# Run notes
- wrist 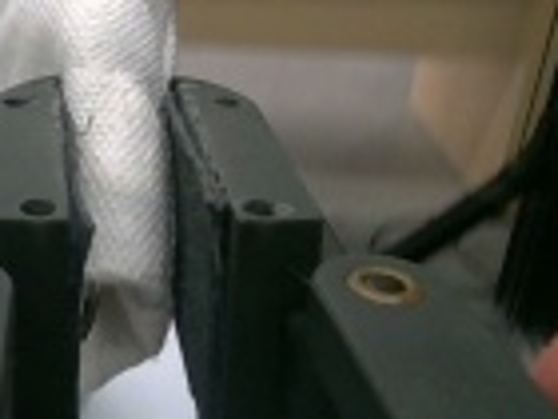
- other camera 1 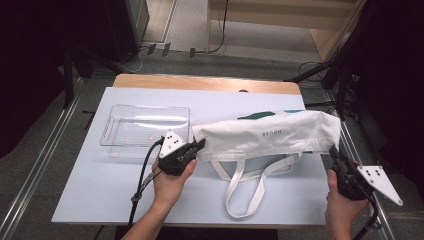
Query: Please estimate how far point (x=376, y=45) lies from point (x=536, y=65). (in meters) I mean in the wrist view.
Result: 0.31 m
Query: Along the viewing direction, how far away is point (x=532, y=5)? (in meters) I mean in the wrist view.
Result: 1.77 m
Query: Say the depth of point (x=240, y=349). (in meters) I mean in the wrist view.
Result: 0.08 m
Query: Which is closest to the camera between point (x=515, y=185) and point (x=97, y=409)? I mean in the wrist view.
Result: Point (x=97, y=409)
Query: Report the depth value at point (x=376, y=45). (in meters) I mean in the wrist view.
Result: 1.75 m
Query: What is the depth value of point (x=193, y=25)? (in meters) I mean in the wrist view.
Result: 1.64 m
